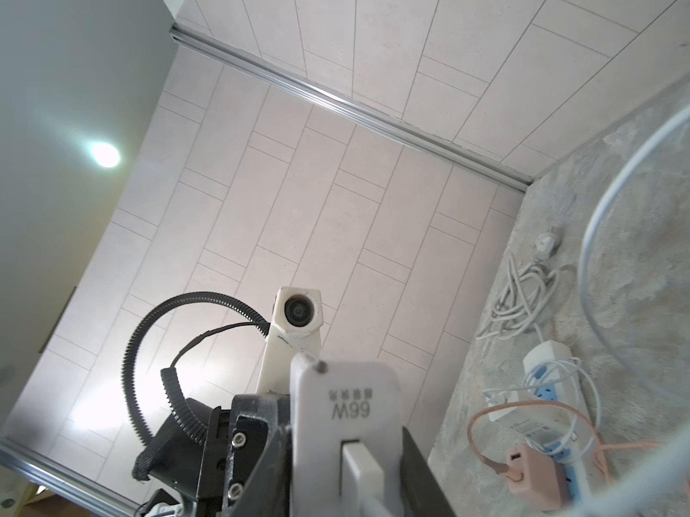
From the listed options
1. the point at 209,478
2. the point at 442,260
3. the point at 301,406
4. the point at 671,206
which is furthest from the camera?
the point at 442,260

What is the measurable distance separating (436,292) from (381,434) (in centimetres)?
67.6

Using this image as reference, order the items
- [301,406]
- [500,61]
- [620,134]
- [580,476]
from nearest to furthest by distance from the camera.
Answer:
[301,406]
[580,476]
[620,134]
[500,61]

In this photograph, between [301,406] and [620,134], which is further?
[620,134]

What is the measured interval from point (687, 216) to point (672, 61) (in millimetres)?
236

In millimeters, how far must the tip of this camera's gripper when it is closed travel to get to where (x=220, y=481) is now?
115

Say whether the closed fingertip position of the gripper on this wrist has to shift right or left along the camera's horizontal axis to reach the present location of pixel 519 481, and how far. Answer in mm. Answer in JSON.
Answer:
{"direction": "right", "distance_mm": 164}

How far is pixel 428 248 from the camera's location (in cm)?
73.0

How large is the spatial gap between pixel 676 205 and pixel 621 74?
233 mm

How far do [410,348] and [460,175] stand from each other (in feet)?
1.394

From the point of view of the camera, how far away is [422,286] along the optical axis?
2.349 feet

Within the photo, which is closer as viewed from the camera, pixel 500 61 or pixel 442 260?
pixel 500 61

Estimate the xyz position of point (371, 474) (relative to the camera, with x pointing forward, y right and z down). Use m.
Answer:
(0.061, 0.006, 0.044)

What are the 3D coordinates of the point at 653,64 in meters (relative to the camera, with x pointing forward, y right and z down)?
(0.410, 0.412, -0.241)

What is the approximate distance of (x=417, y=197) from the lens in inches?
29.48

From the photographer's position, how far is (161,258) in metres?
0.735

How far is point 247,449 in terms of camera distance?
0.150 metres

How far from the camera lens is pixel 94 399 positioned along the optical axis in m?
0.682

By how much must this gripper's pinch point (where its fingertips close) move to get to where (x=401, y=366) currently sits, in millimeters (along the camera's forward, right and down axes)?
(596, 137, 190)

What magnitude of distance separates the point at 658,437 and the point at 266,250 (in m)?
0.700

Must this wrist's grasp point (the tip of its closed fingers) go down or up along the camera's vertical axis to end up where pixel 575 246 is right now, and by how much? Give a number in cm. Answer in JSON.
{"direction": "up", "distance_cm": 7.2}

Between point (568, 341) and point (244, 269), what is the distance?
0.655 meters

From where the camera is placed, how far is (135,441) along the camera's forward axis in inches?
26.18

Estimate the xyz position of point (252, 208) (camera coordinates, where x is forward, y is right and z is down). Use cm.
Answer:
(74.9, -23.7, -11.5)

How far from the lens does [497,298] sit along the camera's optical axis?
0.579m

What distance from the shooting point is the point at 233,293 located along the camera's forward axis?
2.367 feet

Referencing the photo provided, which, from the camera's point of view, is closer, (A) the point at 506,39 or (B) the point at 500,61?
(A) the point at 506,39
